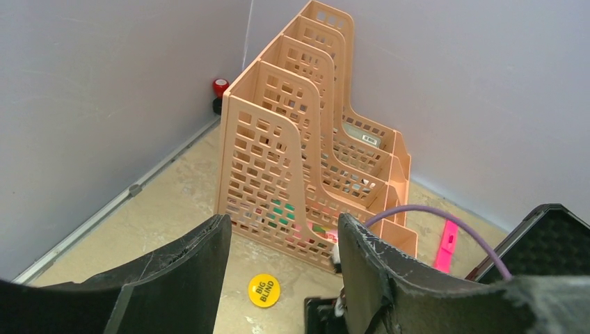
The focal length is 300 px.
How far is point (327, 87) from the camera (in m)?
0.444
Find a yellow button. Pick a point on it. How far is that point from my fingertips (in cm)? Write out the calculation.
Where the fingertips would meet: pixel (283, 220), depth ≈ 14.8 cm
Yellow button: pixel (263, 288), depth ≈ 45.5 cm
Forward = object depth - fingertip depth = 45.5 - 14.8 = 30.7 cm
Right of the fingertips ≈ -4.7 cm
Down from the fingertips ≈ 15.6 cm
Straight-line distance = √(forward² + right² + down²) = √(30.7² + (-4.7)² + 15.6²) = 34.8 cm
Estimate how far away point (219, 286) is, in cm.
12.6
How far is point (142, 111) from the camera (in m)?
0.492
